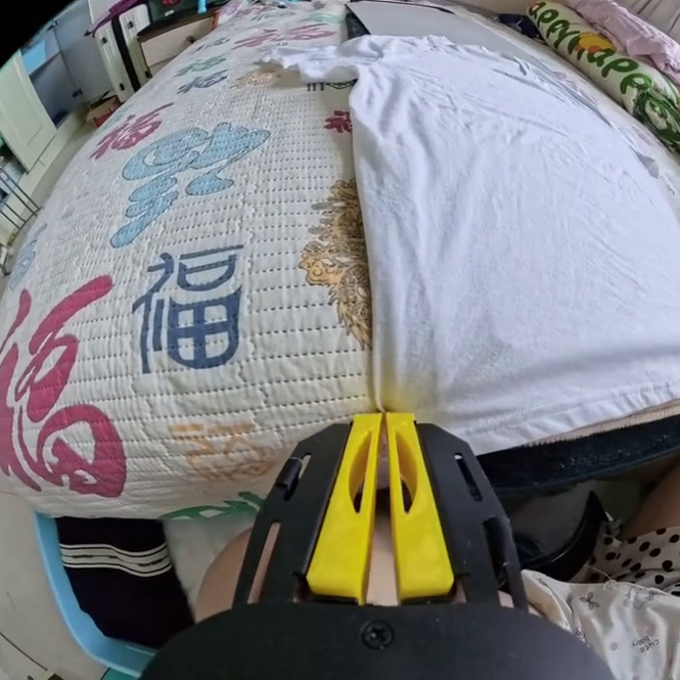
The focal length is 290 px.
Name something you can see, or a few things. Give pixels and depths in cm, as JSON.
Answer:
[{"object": "white short sleeve", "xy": [525, 216], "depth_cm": 30.9}]

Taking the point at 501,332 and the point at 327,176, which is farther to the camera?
the point at 327,176

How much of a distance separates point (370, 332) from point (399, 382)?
55 millimetres

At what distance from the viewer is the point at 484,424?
24.1cm

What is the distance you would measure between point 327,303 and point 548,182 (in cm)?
38.8

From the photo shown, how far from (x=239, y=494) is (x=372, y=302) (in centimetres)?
30.5

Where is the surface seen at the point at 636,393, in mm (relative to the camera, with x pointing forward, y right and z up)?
(243, 387, -44)

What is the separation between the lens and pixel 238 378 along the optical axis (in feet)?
0.868

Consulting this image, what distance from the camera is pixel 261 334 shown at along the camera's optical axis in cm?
27.3

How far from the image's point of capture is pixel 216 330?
0.907 ft

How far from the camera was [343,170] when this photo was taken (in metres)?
0.370

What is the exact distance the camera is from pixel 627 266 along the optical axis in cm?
29.3

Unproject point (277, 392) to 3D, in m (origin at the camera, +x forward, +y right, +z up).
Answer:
(0.264, -0.059, -0.047)

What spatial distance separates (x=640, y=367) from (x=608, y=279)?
12.8 cm

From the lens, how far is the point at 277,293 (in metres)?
0.287

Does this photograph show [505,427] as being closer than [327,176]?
Yes

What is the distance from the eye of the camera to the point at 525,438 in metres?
0.245
